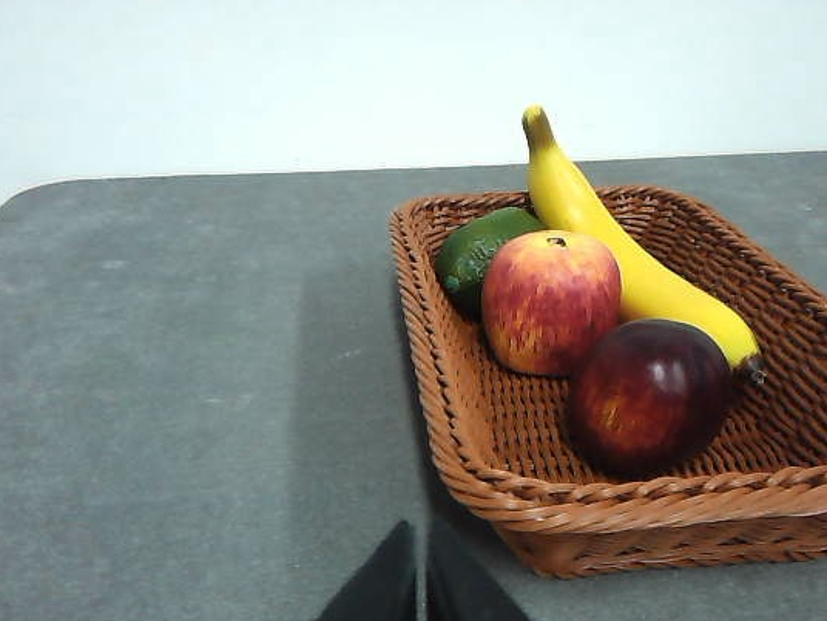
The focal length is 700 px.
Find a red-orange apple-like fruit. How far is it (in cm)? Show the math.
Pixel: (553, 278)
Edges: (550, 230), (550, 374)
Span in the image = 374 − 230 = 144 px
Real span ≈ 7.1 cm
Distance = focal length × real span ÷ span in the image = 700 × 7.1 ÷ 144 = 34.5 cm
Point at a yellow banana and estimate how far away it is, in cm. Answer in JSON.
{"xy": [567, 201], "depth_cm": 41.1}
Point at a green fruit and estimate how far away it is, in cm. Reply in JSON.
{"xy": [463, 258], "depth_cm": 39.3}
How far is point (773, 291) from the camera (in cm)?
34.9
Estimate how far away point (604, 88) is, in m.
0.699
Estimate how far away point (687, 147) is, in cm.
74.3
